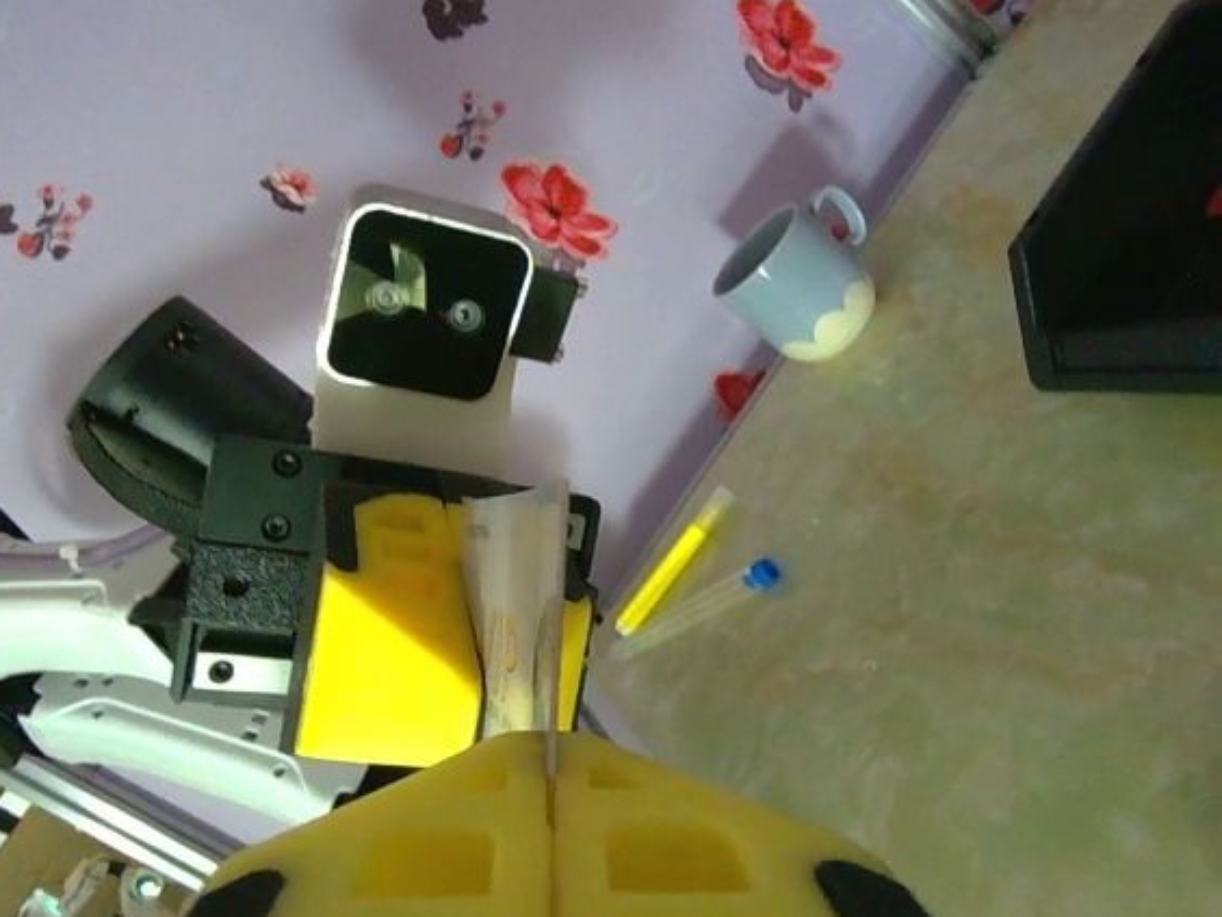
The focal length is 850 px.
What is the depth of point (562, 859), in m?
0.065
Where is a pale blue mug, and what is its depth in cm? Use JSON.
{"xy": [796, 282], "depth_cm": 60.4}
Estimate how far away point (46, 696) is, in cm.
44.6
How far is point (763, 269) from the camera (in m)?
0.601
